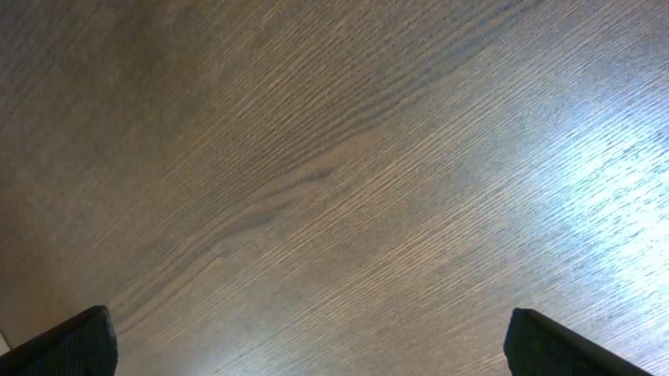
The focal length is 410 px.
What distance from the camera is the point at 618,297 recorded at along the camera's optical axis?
278mm

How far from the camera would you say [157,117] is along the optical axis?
0.260 m

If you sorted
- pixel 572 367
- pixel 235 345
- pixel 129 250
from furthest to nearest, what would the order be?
pixel 235 345 > pixel 129 250 > pixel 572 367

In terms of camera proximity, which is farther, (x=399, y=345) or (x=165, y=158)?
(x=399, y=345)

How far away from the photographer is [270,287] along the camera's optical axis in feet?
0.974

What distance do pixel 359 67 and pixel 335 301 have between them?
0.538ft

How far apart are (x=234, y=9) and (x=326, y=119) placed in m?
0.085

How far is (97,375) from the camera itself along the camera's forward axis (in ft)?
0.278

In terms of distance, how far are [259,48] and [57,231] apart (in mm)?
209

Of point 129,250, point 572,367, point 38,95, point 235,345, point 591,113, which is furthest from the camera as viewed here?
point 235,345

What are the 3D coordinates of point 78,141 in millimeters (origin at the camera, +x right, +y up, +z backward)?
(-177, 32, -269)

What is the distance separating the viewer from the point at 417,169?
25.9 cm

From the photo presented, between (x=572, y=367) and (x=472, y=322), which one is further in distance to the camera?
(x=472, y=322)

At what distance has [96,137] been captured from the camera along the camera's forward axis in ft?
0.879

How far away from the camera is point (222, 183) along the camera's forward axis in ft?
0.893

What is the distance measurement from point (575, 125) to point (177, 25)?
0.244 m

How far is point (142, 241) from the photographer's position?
29.2 cm

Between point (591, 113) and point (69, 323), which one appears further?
point (591, 113)

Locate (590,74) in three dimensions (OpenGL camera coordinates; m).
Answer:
(0.143, 0.064, -0.233)

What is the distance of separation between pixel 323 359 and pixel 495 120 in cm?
21.2

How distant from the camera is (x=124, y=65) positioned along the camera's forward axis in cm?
25.0

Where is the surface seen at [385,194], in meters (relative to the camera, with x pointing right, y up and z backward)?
(0.033, -0.004, -0.266)

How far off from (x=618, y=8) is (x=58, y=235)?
0.391 m
